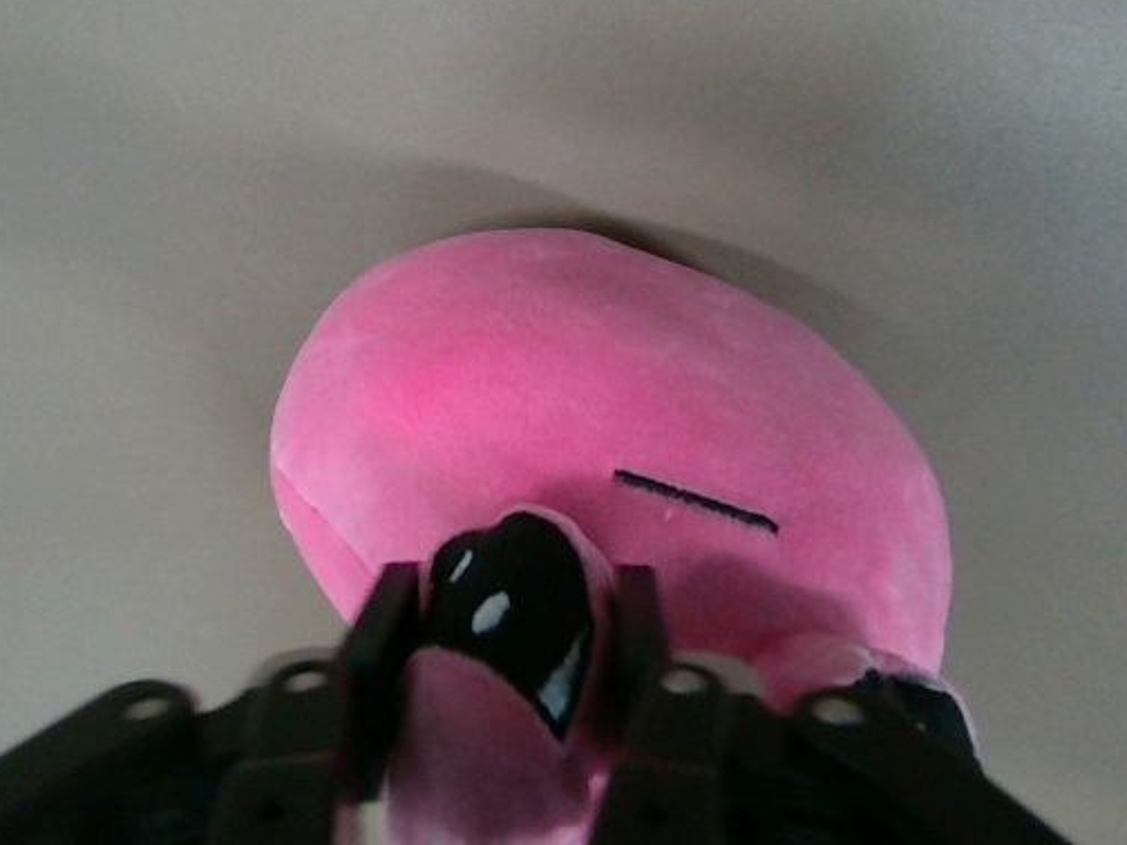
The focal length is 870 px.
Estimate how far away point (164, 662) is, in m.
0.359
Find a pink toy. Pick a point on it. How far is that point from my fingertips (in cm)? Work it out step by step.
Where the fingertips would meet: at (513, 645), depth ≈ 16.4 cm
Pink toy: at (533, 410), depth ≈ 17.9 cm
Ahead = object depth − fingertip depth = 17.9 − 16.4 = 1.5 cm
Right of the fingertips ≈ 0.3 cm
Down from the fingertips ≈ -4.3 cm
Distance = √(ahead² + right² + down²) = √(1.5² + 0.3² + (-4.3)²) = 4.6 cm
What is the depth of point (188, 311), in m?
0.297
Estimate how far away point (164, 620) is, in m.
0.351
